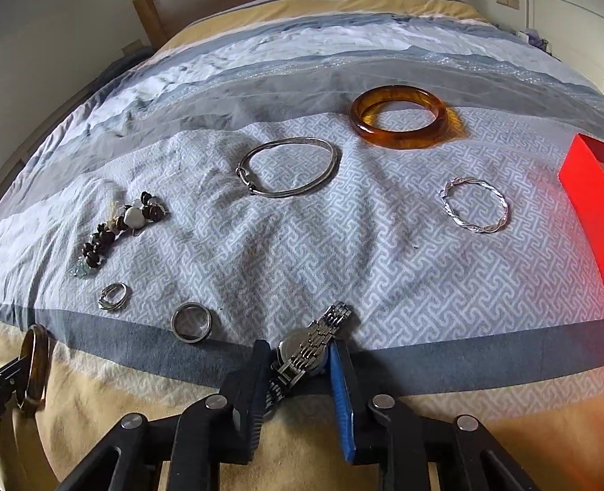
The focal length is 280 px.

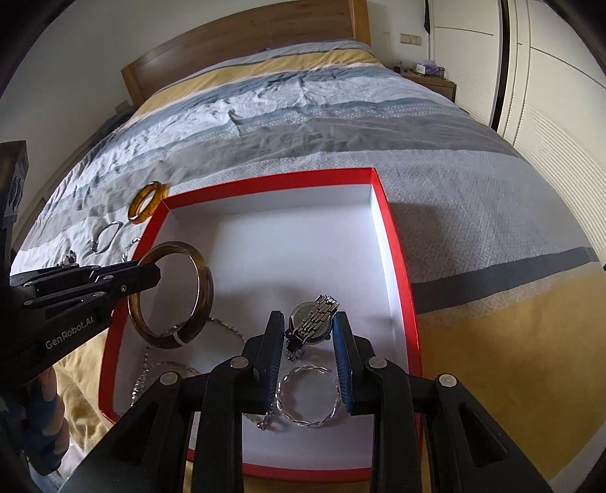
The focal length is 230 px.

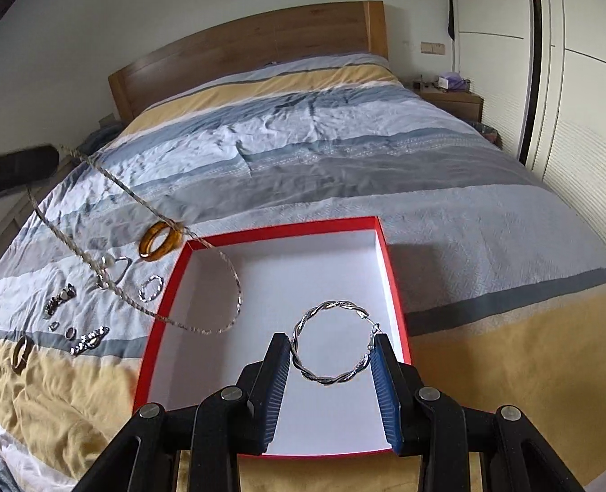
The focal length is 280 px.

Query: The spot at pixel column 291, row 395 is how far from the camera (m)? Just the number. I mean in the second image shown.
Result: 0.126
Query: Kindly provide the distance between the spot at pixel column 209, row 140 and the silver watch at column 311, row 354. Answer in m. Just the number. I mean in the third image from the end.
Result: 0.192
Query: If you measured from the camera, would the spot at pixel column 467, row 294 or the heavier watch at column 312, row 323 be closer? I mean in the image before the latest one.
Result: heavier watch at column 312, row 323
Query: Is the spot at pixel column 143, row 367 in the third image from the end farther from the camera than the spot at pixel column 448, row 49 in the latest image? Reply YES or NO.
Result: NO
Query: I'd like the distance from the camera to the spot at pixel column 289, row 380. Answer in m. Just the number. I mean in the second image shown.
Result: 0.132
